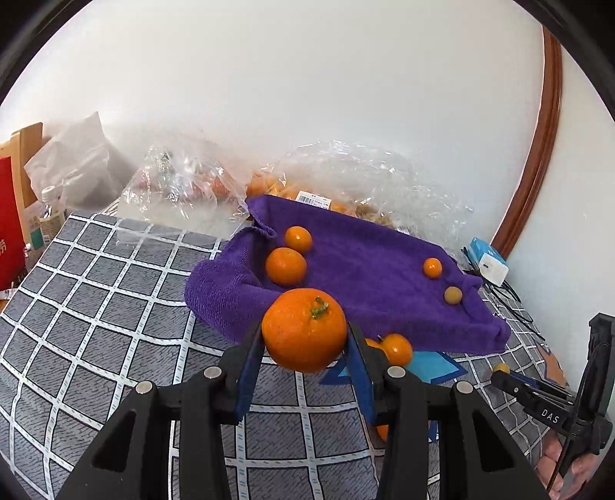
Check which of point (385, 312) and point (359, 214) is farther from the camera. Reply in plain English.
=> Point (359, 214) is the farther one.
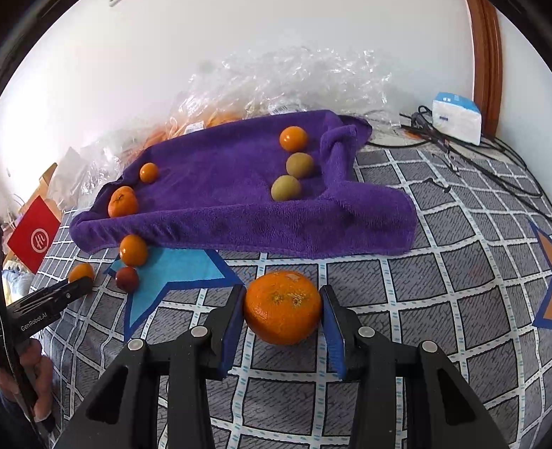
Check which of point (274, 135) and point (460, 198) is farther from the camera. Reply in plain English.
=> Point (274, 135) is the farther one.
